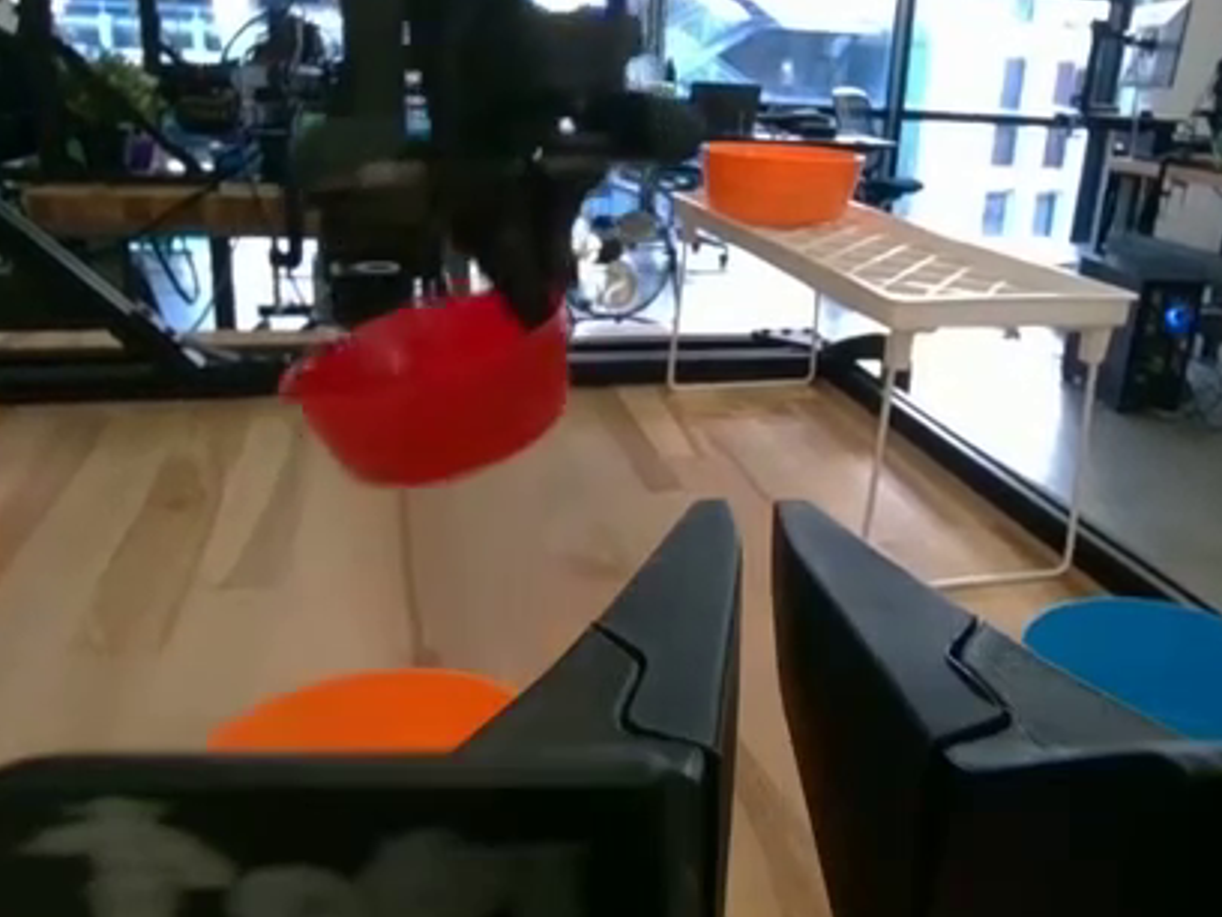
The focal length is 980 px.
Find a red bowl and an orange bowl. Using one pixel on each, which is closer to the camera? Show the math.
Red bowl: at (429, 394), depth ≈ 39.3 cm
Orange bowl: at (777, 184), depth ≈ 63.7 cm
Compare the depths: 39.3 < 63.7
Closer: red bowl
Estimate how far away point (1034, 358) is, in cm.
424.8
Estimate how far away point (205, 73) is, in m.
1.76
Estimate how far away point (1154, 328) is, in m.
3.54
